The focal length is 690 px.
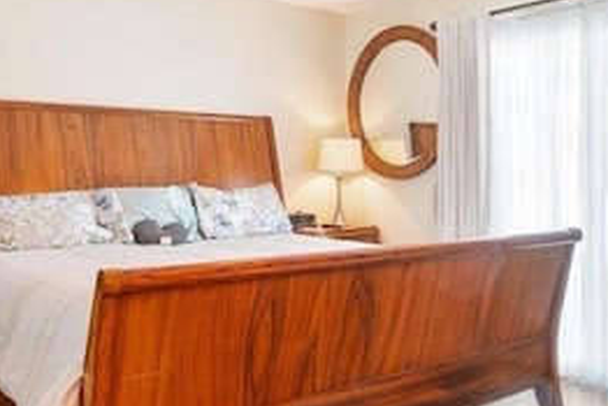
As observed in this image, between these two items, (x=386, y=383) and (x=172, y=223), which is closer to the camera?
(x=386, y=383)

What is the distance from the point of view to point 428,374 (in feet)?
8.91

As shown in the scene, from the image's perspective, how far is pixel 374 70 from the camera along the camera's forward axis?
17.8 feet

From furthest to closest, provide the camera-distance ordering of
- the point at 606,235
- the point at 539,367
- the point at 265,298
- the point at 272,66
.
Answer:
the point at 272,66
the point at 606,235
the point at 539,367
the point at 265,298

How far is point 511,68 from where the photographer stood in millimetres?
4243

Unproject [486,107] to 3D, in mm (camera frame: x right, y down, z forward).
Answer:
(1195, -621, 4365)

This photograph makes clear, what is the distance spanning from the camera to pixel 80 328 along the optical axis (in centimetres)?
219

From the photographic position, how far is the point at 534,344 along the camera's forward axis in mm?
3093

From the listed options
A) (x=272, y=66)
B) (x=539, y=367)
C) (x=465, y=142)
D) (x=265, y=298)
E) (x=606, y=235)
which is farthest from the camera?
(x=272, y=66)

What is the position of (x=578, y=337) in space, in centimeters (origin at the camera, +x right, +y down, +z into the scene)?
(161, 79, 390)

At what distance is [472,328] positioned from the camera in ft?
9.24

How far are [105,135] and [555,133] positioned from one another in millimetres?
2786

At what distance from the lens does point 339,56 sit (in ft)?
18.6

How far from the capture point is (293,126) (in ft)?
17.9

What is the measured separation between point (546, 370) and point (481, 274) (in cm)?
75

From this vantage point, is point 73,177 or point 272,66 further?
point 272,66

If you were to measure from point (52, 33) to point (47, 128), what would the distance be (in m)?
0.60

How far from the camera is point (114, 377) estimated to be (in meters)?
1.97

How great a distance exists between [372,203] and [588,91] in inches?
83.3

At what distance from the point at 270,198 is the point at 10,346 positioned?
7.79ft

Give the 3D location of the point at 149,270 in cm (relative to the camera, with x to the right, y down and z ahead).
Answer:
(-40, 18, 191)

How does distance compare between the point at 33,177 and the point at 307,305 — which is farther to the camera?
the point at 33,177

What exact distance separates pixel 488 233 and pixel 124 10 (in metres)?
2.80
